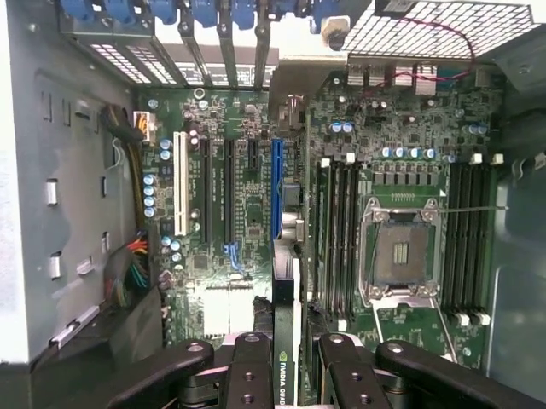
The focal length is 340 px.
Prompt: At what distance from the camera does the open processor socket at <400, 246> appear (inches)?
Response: 12.2 in

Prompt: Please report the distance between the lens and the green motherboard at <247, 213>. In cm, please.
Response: 29.7 cm

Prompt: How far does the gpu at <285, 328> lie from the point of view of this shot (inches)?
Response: 5.1 in

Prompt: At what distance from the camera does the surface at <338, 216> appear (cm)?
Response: 30.1 cm

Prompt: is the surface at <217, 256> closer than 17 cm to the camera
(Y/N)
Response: N

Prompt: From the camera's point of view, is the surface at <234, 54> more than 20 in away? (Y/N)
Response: N

